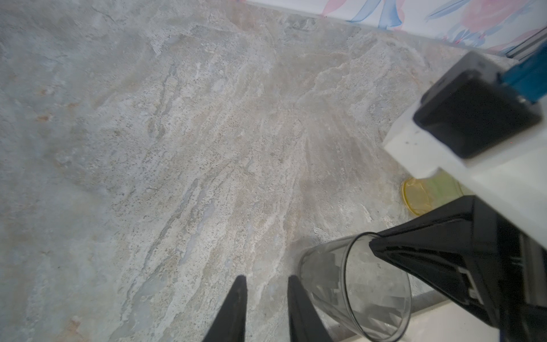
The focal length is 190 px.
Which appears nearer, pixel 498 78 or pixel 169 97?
pixel 498 78

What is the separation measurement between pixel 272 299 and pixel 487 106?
0.215m

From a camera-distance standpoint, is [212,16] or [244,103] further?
[212,16]

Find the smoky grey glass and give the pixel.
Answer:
(355, 284)

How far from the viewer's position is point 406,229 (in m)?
0.151

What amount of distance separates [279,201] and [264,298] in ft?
0.325

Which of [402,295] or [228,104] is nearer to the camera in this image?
[402,295]

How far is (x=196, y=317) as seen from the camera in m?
0.185

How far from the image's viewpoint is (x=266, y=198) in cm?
23.4

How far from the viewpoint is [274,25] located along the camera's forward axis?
31.4cm

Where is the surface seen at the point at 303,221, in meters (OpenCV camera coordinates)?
(0.042, 0.054, 0.239)

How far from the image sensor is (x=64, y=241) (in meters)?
0.173

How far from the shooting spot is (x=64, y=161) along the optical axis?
18.9 centimetres

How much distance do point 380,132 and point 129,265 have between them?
37.0cm

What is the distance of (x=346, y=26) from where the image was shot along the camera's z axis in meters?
0.361

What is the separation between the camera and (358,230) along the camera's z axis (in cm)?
25.5

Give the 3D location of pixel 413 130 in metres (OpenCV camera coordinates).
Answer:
(0.072, -0.021, 0.096)

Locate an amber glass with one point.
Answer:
(417,195)

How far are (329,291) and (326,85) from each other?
0.894 feet
